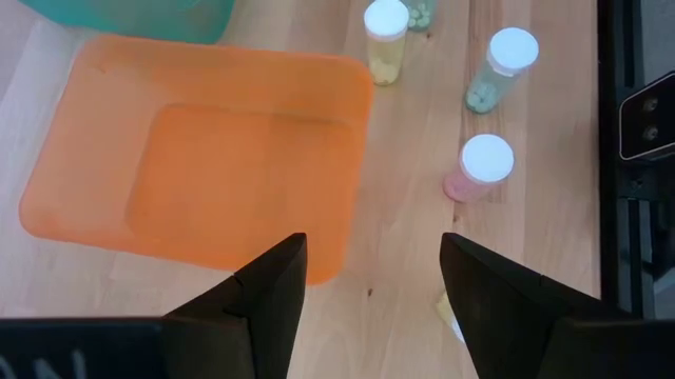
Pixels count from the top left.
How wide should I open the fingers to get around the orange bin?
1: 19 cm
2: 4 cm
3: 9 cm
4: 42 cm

1

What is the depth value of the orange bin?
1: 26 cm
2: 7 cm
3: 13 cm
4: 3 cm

1

